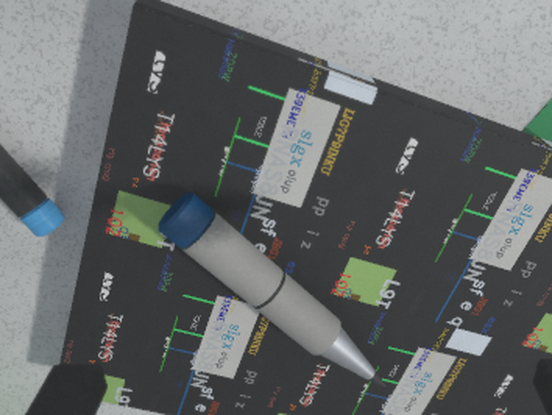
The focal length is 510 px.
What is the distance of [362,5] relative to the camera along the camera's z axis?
5.72 inches

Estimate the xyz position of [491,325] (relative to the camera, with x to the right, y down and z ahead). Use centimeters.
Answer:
(7.8, 4.2, 18.1)

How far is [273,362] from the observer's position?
191 millimetres

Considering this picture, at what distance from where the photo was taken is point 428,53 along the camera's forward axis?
15.1 cm

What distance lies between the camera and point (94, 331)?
7.31 inches

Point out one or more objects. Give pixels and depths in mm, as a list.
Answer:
- marker (261, 283): 157 mm
- book (381, 244): 166 mm

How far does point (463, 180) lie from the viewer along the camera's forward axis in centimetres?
15.4

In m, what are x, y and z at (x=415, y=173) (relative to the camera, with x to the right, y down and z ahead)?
(0.043, -0.010, 0.154)

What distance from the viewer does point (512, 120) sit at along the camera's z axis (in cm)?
16.0

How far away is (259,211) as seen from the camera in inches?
6.36

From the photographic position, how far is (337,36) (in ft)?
0.492
